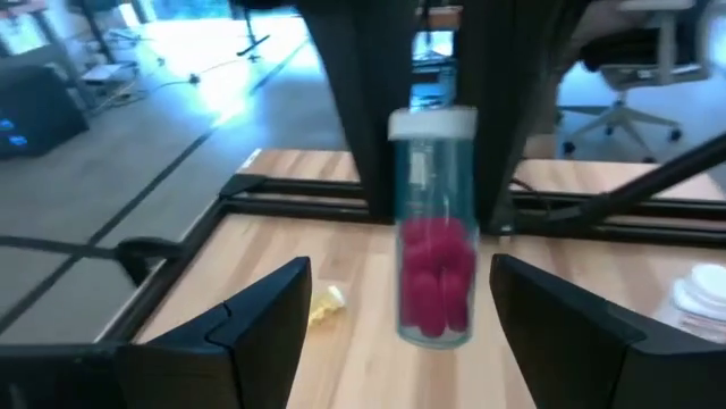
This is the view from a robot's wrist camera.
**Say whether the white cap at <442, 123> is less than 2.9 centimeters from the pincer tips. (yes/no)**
no

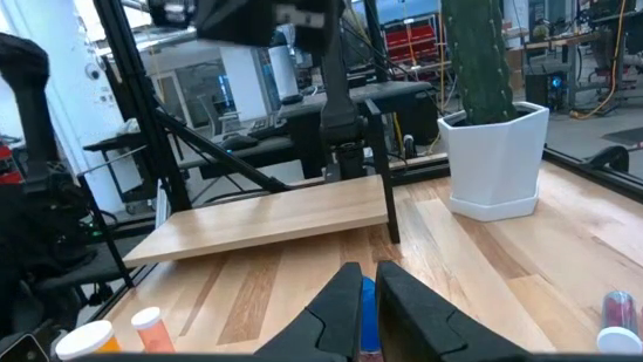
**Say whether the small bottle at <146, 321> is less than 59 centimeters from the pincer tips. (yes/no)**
yes

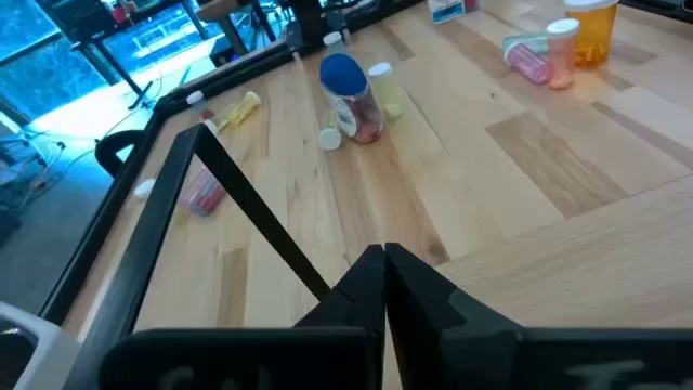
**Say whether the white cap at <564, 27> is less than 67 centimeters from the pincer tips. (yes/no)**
yes

